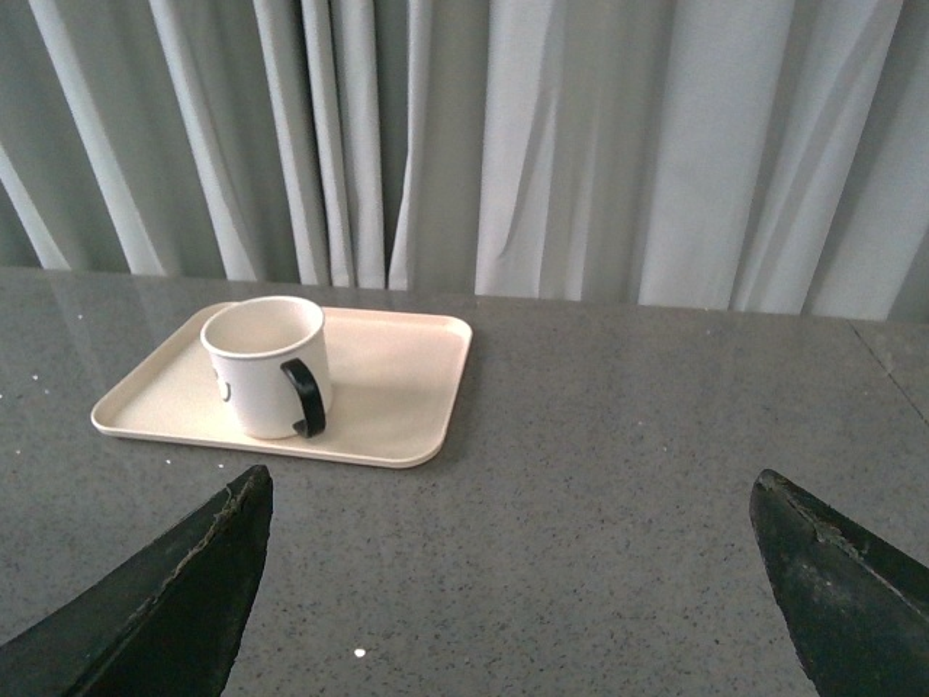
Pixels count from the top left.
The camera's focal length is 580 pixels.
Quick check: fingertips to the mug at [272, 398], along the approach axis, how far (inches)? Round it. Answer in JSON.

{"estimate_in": 12}

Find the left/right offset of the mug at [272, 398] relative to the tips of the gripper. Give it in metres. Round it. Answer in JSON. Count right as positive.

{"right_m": -0.16}

